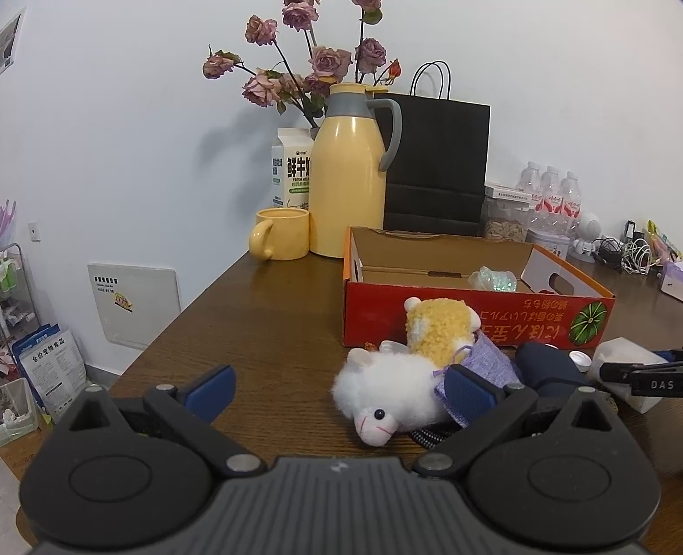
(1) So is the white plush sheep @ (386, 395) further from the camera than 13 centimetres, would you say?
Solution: yes
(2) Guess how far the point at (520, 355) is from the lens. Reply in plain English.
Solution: Depth: 26.0 centimetres.
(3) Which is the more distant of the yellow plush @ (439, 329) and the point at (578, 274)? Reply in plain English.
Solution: Farther: the point at (578, 274)
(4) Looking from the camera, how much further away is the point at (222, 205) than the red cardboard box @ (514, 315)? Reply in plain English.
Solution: It's 53.4 centimetres deeper.
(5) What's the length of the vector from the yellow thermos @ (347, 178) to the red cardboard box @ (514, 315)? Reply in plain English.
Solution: The distance is about 34.8 centimetres.
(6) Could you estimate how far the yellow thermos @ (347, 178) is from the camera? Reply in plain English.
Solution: The yellow thermos @ (347, 178) sits about 52.7 centimetres away.
